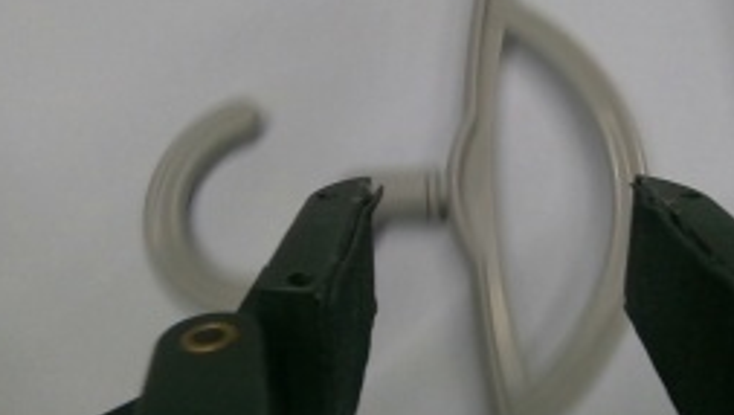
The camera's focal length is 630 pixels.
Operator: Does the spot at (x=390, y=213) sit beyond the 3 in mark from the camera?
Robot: Yes
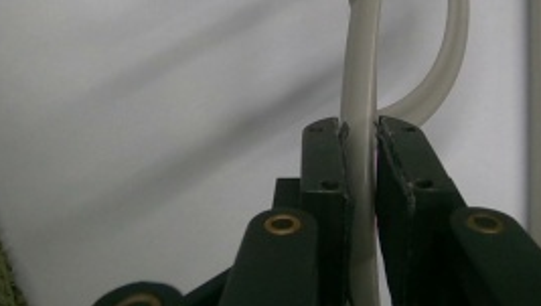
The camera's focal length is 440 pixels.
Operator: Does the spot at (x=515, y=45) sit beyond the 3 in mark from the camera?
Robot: Yes
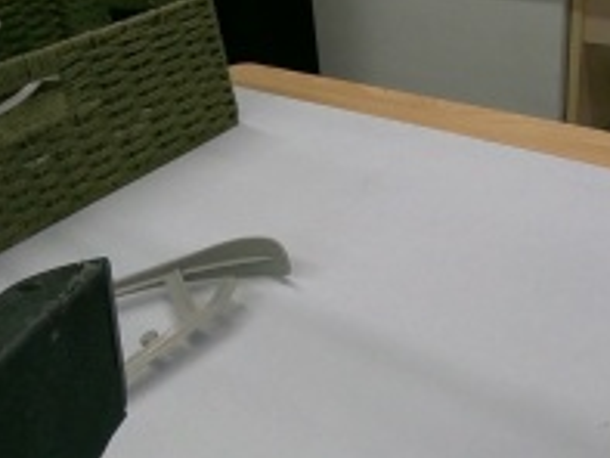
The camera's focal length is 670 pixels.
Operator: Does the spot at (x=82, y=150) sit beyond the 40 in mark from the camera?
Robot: No
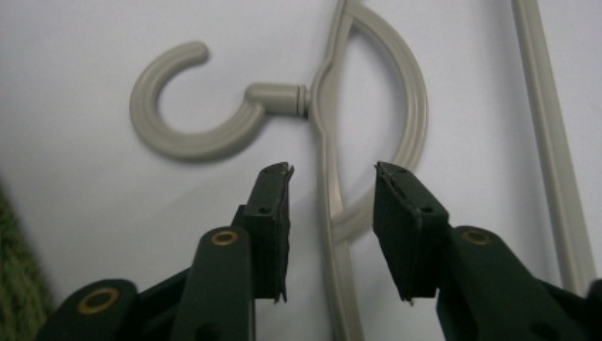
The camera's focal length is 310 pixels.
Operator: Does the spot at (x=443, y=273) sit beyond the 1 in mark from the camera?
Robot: Yes
